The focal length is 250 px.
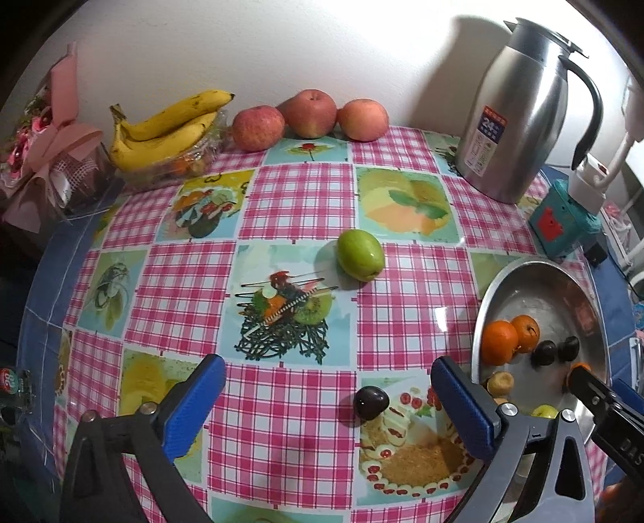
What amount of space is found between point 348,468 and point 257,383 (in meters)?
0.103

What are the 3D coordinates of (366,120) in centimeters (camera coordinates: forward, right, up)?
(28.5, 5.5, 22.4)

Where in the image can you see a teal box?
(560, 221)

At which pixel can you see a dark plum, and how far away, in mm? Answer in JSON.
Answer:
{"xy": [371, 402], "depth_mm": 161}

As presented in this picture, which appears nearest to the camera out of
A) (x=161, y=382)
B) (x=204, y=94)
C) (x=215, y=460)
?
(x=215, y=460)

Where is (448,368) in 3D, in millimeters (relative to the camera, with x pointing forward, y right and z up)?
(92, 52, -36)

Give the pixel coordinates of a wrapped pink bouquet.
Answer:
(52, 136)

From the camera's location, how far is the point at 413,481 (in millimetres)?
145

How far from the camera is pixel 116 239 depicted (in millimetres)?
259

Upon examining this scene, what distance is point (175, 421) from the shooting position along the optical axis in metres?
0.061

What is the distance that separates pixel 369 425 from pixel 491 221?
0.270 m

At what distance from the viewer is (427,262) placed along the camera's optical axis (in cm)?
23.2

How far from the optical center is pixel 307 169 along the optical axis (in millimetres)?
290

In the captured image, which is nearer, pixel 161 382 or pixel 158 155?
pixel 161 382

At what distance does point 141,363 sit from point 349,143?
1.282ft

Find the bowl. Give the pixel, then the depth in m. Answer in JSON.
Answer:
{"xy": [519, 277], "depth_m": 0.198}

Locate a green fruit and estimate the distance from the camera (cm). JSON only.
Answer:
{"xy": [361, 254], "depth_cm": 19.9}

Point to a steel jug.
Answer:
(519,112)

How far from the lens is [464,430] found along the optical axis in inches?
2.78

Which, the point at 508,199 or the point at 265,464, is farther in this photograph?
the point at 508,199

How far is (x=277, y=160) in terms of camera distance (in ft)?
1.002

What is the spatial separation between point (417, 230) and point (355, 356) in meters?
0.147

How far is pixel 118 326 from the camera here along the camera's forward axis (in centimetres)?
20.7
